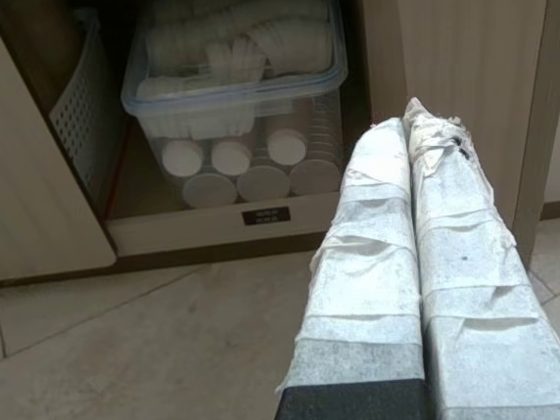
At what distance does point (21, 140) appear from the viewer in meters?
0.816

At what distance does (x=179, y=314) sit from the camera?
0.982 metres

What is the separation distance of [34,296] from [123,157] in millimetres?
266

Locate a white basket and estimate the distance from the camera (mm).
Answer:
[84,107], 996 mm

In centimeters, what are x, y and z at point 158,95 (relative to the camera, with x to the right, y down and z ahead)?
(-15.7, -15.2, 85.5)

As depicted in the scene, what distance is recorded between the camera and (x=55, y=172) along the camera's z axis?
856mm

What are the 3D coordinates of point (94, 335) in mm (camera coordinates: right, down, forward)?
(-267, 183, 986)

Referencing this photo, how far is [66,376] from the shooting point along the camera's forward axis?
3.105 feet

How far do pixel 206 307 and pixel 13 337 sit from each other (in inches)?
11.37

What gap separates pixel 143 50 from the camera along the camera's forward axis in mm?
954

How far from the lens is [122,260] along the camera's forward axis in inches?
41.25

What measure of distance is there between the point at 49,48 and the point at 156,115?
9.98 inches

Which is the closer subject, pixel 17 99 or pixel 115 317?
pixel 17 99

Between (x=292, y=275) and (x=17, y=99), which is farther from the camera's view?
(x=292, y=275)

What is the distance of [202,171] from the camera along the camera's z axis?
0.949m

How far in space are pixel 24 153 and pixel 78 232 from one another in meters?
0.156

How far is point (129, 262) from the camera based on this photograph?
3.440 ft
